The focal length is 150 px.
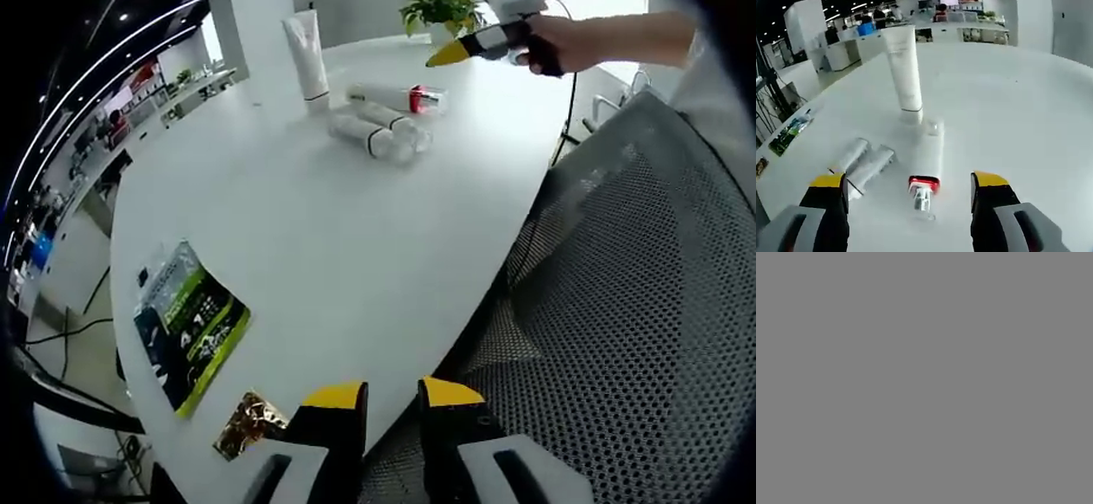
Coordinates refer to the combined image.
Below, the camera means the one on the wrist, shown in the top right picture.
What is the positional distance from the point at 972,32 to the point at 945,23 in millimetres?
1423

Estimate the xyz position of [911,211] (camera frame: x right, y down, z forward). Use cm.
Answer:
(-1.4, 11.2, 17.1)

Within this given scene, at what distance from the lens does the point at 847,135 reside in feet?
0.948

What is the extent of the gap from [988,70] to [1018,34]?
7.005 ft

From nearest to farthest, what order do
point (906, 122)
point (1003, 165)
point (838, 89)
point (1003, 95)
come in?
point (1003, 165), point (906, 122), point (1003, 95), point (838, 89)

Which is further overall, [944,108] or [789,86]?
[789,86]

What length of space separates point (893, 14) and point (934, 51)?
520.3 centimetres

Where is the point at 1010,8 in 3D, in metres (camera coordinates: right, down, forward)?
(1.586, -1.946, 1.694)

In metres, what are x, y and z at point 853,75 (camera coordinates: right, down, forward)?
(-0.309, -0.218, 0.581)

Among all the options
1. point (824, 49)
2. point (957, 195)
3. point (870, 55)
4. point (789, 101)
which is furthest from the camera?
point (824, 49)

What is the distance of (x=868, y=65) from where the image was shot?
66.4 cm

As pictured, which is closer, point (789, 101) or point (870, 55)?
point (789, 101)

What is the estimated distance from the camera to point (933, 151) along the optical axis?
0.200 m

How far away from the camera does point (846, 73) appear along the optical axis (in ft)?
9.371

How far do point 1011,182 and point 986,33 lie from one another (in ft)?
15.117

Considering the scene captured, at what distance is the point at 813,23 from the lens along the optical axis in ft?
8.676

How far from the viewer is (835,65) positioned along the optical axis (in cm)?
301.8

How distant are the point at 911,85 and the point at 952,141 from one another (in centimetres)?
11.9

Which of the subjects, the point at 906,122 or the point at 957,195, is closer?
the point at 957,195

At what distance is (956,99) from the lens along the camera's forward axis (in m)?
0.352

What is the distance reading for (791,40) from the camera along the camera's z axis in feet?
8.769

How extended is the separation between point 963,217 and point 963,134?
148mm

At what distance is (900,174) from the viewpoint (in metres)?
0.217
